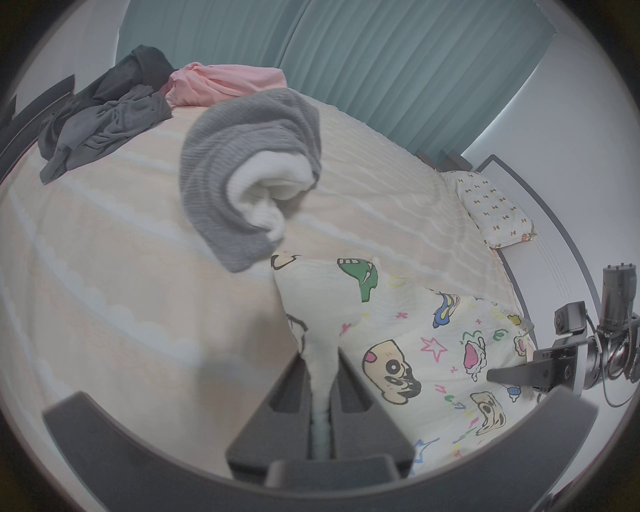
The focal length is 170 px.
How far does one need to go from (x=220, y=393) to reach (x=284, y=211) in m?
0.17

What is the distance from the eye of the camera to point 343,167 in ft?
1.03

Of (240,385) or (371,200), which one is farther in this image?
(371,200)

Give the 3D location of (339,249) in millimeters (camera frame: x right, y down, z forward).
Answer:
(22, -7, 187)

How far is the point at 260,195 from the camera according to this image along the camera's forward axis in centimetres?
11.9

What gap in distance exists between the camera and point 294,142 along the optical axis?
0.398ft

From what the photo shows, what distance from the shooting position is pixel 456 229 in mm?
446

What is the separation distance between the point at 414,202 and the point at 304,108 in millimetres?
335

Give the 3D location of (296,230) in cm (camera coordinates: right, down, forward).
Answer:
(-2.4, -2.6, 17.6)

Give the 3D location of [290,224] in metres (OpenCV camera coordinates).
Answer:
(-0.030, -0.032, 0.177)

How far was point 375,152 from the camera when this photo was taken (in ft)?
1.68

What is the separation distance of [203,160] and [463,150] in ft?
6.63

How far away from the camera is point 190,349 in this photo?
8.5cm

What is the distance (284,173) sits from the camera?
4.47 inches

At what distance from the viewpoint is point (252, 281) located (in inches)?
5.08

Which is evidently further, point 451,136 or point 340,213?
point 451,136

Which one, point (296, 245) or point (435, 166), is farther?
point (435, 166)

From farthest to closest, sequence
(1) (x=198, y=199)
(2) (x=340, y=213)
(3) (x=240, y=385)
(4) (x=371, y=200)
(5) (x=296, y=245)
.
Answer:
(4) (x=371, y=200)
(2) (x=340, y=213)
(5) (x=296, y=245)
(1) (x=198, y=199)
(3) (x=240, y=385)

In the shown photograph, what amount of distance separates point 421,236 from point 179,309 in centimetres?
35.5

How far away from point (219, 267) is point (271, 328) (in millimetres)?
61

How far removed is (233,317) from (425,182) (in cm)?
78.3

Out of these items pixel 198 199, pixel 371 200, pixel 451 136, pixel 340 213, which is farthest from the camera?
pixel 451 136

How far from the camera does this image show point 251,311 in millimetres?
117
